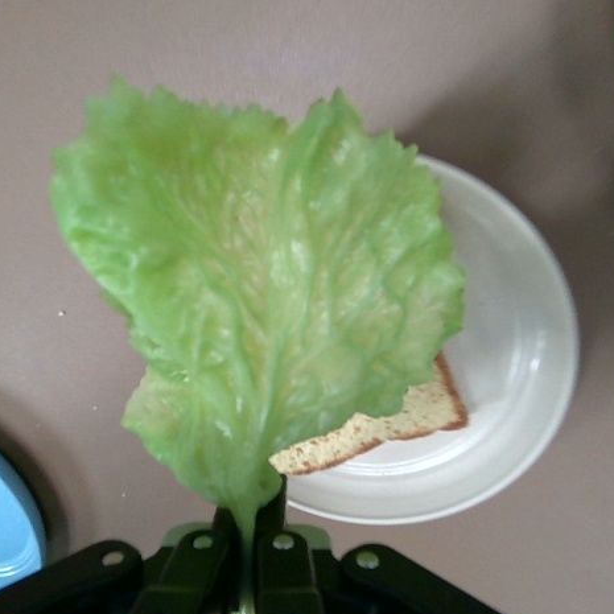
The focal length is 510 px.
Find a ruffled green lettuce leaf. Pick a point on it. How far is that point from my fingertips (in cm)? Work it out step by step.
Where the fingertips would meet: at (258, 505), depth ≈ 16.4 cm
Ruffled green lettuce leaf: at (262, 304), depth ≈ 12.1 cm
Ahead = object depth - fingertip depth = 12.1 - 16.4 = -4.3 cm
Right of the fingertips ≈ 0.4 cm
Down from the fingertips ≈ -6.3 cm
Straight-line distance = sqrt(ahead^2 + right^2 + down^2) = sqrt((-4.3)^2 + 0.4^2 + (-6.3)^2) = 7.6 cm
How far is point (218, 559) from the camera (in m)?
0.112
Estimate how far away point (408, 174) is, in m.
0.129
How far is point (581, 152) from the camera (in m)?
0.211
